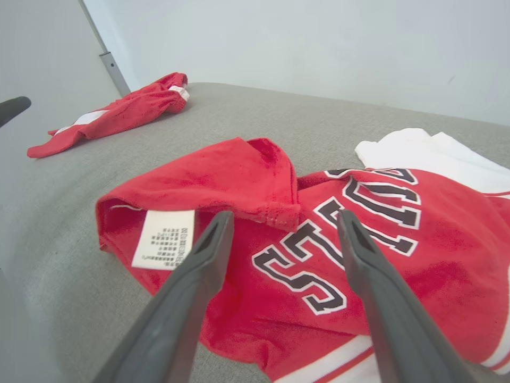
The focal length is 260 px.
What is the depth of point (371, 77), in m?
0.543
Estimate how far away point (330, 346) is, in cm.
14.5
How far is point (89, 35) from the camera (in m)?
0.902
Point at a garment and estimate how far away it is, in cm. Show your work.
Location: (160, 97)
Edges: (37, 157), (184, 88)
Apparent size = √((184 − 37)² + (157 − 88)²) = 162 px
Physical size ≈ 28.2 cm
Depth = focal length × physical size ÷ apparent size = 260 × 28.2 ÷ 162 = 45.3 cm
